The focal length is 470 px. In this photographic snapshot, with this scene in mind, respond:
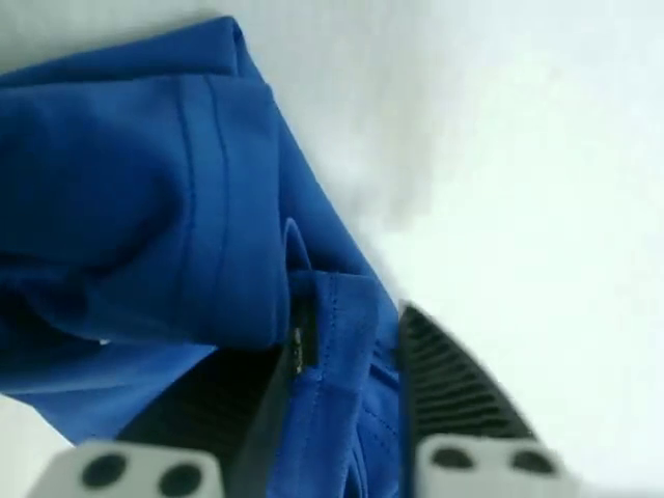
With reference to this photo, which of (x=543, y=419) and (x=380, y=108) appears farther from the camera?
(x=543, y=419)

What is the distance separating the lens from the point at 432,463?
0.239ft

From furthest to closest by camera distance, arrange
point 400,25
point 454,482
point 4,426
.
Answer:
point 4,426, point 400,25, point 454,482

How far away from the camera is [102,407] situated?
145 mm

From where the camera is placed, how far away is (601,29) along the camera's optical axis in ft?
0.42

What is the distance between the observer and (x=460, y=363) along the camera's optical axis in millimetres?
104

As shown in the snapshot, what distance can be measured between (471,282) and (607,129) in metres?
0.06

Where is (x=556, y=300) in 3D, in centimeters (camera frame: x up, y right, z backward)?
(-1.7, 7.1, -15.5)

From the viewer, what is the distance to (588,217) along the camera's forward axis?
0.477 feet

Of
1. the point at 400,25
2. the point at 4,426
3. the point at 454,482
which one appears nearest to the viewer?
the point at 454,482

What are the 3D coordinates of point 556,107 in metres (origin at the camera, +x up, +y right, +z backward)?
(0.040, 0.061, -0.134)

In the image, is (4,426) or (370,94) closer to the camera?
(370,94)

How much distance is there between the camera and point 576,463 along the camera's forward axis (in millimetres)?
178

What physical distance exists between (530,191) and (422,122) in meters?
0.04

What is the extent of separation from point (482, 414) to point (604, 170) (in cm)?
9.2

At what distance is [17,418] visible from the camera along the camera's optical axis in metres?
0.16

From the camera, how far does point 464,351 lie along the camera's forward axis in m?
0.11

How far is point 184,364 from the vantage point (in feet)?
0.47

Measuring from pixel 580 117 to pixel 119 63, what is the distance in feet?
0.41

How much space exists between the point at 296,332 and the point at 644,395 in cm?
13.4

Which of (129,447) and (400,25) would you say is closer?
(129,447)

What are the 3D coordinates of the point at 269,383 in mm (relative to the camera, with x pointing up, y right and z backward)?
(-29, -16, -100)

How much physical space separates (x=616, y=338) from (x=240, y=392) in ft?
0.43
